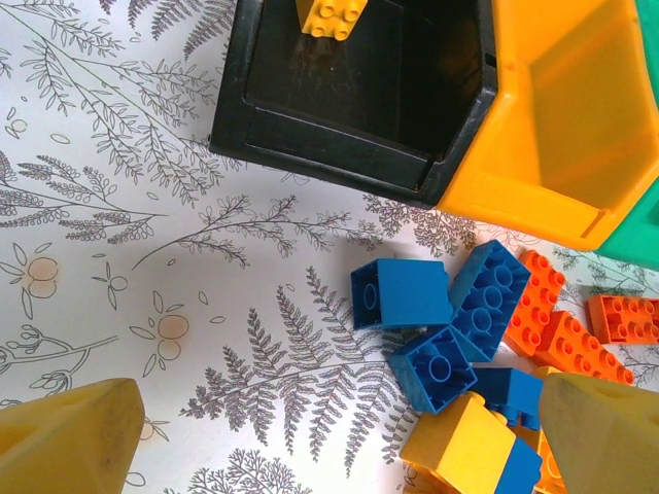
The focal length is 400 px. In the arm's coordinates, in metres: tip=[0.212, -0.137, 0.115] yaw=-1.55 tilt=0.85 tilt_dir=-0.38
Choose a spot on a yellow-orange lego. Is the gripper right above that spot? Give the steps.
Yellow-orange lego: pixel (323, 18)
Going straight down, the gripper lands at: (250, 388)
Offset right in the picture: about 0.029 m
Offset up in the picture: about 0.210 m
Picture right, in the arm's axes = (cos(yaw), sin(yaw)) = (cos(-1.55), sin(-1.55)) = (0.021, -1.000)
Picture up, in the arm's axes = (-sin(yaw), cos(yaw)) = (1.000, 0.021)
Move = offset right * picture right + offset up * picture up = 0.029 * (0.021, -1.000) + 0.210 * (1.000, 0.021) = (0.211, -0.025) m
Goal = tip + move = (0.212, -0.137) + (0.211, -0.025) = (0.423, -0.162) m
Length of the move = sqrt(0.211^2 + (-0.025)^2) = 0.212 m
Lined up (within 0.02 m)? 0.212 >= 0.02, so no
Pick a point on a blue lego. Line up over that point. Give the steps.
Blue lego: pixel (399, 293)
Going straight down, the gripper lands at: (250, 388)
Offset right in the picture: about 0.062 m
Offset up in the picture: about 0.042 m
Picture right, in the arm's axes = (cos(yaw), sin(yaw)) = (cos(-1.55), sin(-1.55)) = (0.021, -1.000)
Picture up, in the arm's axes = (-sin(yaw), cos(yaw)) = (1.000, 0.021)
Move = offset right * picture right + offset up * picture up = 0.062 * (0.021, -1.000) + 0.042 * (1.000, 0.021) = (0.043, -0.061) m
Goal = tip + move = (0.212, -0.137) + (0.043, -0.061) = (0.255, -0.198) m
Length of the move = sqrt(0.043^2 + (-0.061)^2) = 0.075 m
Lined up before moving (within 0.02 m)? 0.075 >= 0.02, so no
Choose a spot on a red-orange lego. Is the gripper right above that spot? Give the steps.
Red-orange lego: pixel (621, 319)
Going straight down, the gripper lands at: (250, 388)
Offset right in the picture: about 0.237 m
Offset up in the picture: about 0.037 m
Picture right, in the arm's axes = (cos(yaw), sin(yaw)) = (cos(-1.55), sin(-1.55)) = (0.021, -1.000)
Picture up, in the arm's axes = (-sin(yaw), cos(yaw)) = (1.000, 0.021)
Move = offset right * picture right + offset up * picture up = 0.237 * (0.021, -1.000) + 0.037 * (1.000, 0.021) = (0.042, -0.236) m
Goal = tip + move = (0.212, -0.137) + (0.042, -0.236) = (0.254, -0.373) m
Length of the move = sqrt(0.042^2 + (-0.236)^2) = 0.240 m
Lined up (within 0.02 m)? 0.240 >= 0.02, so no
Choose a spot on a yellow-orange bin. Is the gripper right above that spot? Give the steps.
Yellow-orange bin: pixel (561, 160)
Going straight down, the gripper lands at: (250, 388)
Offset right in the picture: about 0.207 m
Offset up in the picture: about 0.148 m
Picture right, in the arm's axes = (cos(yaw), sin(yaw)) = (cos(-1.55), sin(-1.55)) = (0.021, -1.000)
Picture up, in the arm's axes = (-sin(yaw), cos(yaw)) = (1.000, 0.021)
Move = offset right * picture right + offset up * picture up = 0.207 * (0.021, -1.000) + 0.148 * (1.000, 0.021) = (0.152, -0.204) m
Goal = tip + move = (0.212, -0.137) + (0.152, -0.204) = (0.364, -0.341) m
Length of the move = sqrt(0.152^2 + (-0.204)^2) = 0.254 m
Lined up (within 0.02 m)? 0.254 >= 0.02, so no
